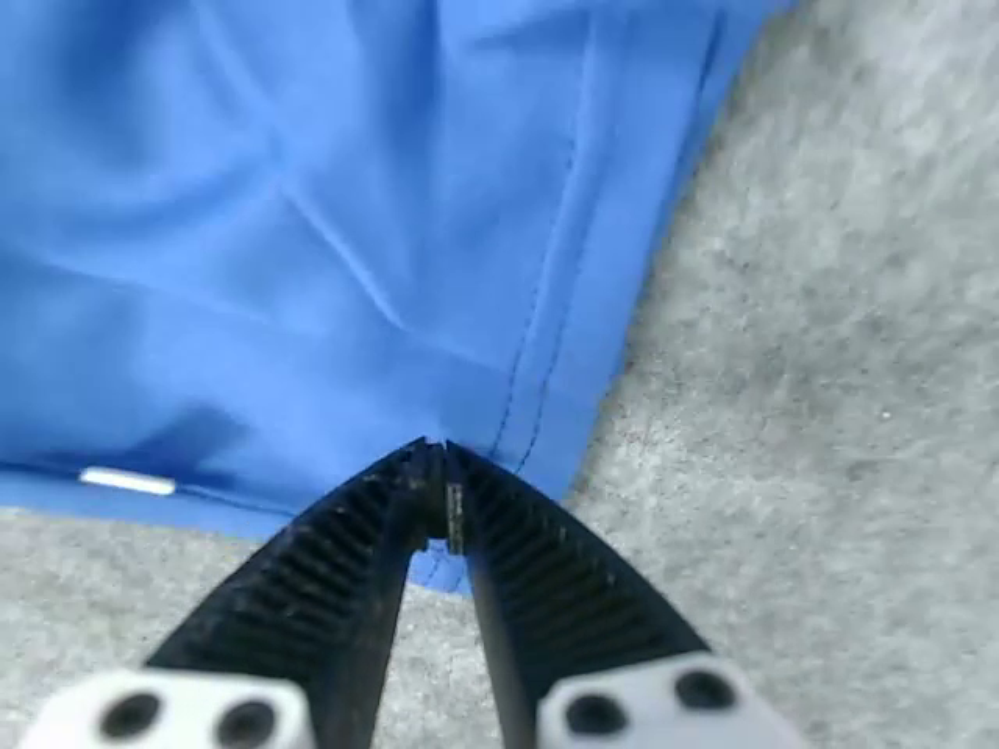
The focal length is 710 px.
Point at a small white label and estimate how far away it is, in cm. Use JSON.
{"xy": [127, 482], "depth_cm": 14.5}
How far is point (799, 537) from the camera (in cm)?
14.8
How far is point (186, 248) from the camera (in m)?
0.12
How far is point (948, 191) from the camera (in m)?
0.11
